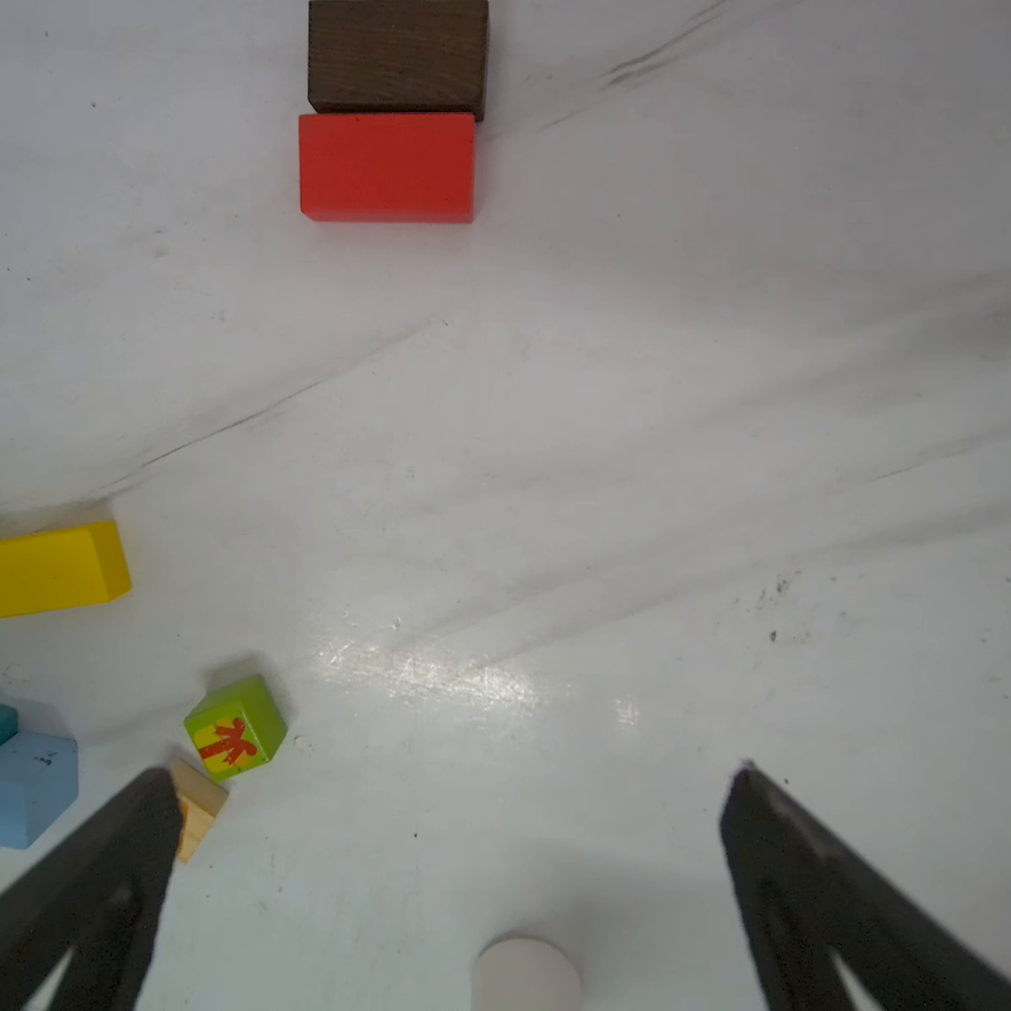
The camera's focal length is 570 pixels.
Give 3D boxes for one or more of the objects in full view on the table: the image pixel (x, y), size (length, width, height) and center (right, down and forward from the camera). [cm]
- natural wooden block: [235, 729], [3.1, 3.1, 2.0], [-11.3, 8.6, 23.5] cm

